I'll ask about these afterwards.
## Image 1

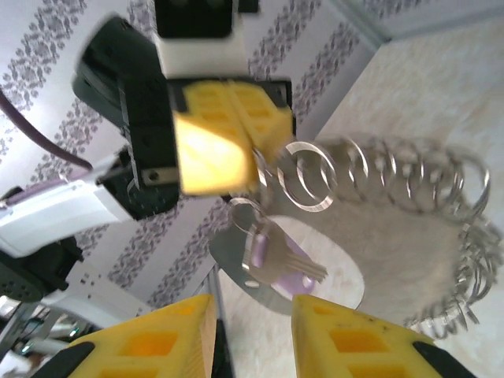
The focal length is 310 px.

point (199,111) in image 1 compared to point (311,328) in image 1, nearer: Point (311,328) in image 1
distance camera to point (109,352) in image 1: 61 mm
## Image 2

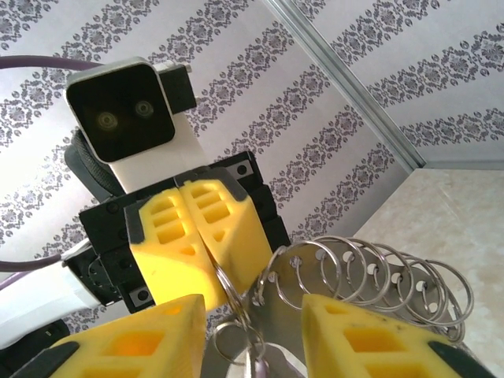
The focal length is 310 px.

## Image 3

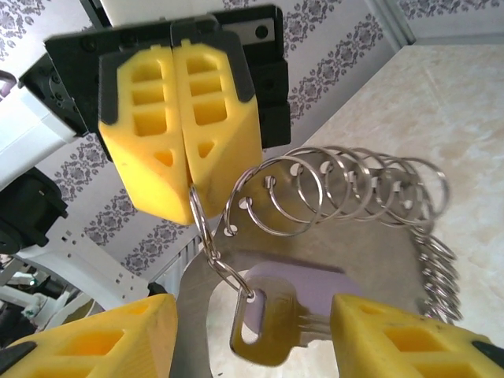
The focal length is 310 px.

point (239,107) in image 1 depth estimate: 136 mm
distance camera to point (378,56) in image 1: 719 mm
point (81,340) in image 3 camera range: 69 mm
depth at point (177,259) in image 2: 104 mm
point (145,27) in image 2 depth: 693 mm
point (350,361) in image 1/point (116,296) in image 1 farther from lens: Point (116,296) in image 1
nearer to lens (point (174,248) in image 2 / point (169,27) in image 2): Point (174,248) in image 2
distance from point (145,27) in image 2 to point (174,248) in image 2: 736 mm
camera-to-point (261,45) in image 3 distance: 150 mm
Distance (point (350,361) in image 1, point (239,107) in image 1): 107 mm
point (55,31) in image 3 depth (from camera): 610 mm
